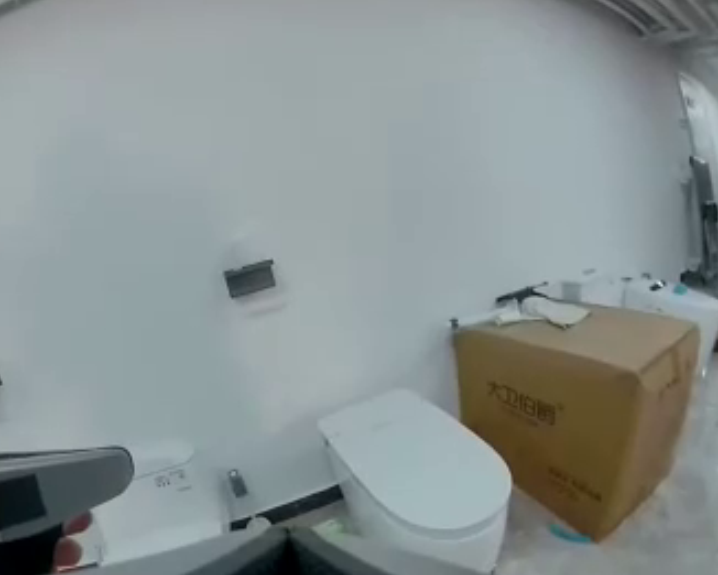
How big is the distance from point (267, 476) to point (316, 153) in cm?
133.0

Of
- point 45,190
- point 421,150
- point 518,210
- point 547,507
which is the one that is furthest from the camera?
point 518,210

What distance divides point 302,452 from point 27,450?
117.1 cm

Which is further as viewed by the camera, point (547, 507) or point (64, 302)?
point (547, 507)

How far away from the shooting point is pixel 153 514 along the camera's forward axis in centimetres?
73.0

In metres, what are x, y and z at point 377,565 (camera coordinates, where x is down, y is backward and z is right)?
(0.070, -0.068, 0.008)

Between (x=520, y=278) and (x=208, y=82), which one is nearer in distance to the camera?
(x=208, y=82)

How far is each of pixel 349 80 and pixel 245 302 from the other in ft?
3.27

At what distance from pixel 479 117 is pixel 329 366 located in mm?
1371

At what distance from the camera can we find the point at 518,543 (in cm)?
97.0

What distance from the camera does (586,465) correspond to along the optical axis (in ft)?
3.08

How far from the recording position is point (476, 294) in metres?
1.60

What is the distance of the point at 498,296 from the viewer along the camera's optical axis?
5.444 ft

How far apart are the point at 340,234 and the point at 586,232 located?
5.273 ft

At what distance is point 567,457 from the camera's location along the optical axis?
1.02 m

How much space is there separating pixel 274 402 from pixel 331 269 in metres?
0.57

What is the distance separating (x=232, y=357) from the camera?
115.2 centimetres

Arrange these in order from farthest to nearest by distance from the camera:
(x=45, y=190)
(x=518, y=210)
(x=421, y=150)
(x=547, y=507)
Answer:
(x=518, y=210), (x=421, y=150), (x=547, y=507), (x=45, y=190)

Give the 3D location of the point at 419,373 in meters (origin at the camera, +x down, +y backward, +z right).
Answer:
(0.379, -1.483, 0.282)

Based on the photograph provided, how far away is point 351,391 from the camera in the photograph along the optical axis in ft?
4.43

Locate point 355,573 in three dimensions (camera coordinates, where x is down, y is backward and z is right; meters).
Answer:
(0.068, -0.062, 0.002)

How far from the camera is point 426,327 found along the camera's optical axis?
58.64 inches
